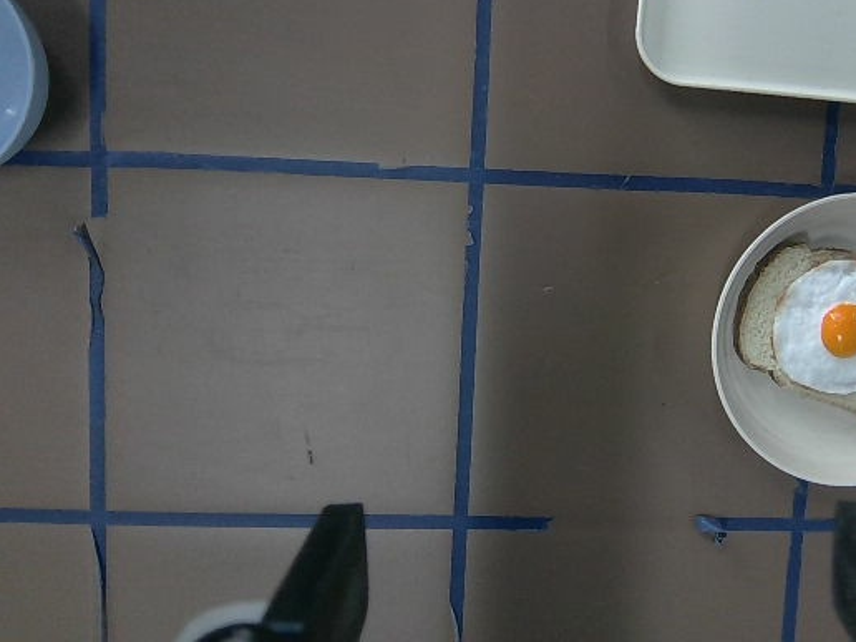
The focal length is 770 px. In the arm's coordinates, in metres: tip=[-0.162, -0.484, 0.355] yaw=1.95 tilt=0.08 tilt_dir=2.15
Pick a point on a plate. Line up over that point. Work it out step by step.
Plate: pixel (828, 452)
Spot straight below the gripper: (512, 283)
Error right in the image ≈ 0.219 m
Error up in the image ≈ -0.122 m
Image right, in the arm's axes = (cos(yaw), sin(yaw)) = (cos(1.95), sin(1.95)) = (-0.370, 0.929)
Image up, in the arm's axes = (-sin(yaw), cos(yaw)) = (-0.929, -0.370)
Move = error right · image right + error up · image up = 0.219 · (-0.370, 0.929) + (-0.122) · (-0.929, -0.370) = (0.032, 0.249) m
Goal = tip + move = (-0.162, -0.484) + (0.032, 0.249) = (-0.130, -0.235) m
Distance to move = √(0.032² + 0.249²) = 0.251 m
Already lined up (within 0.02 m)? 0.251 ≥ 0.02, so no
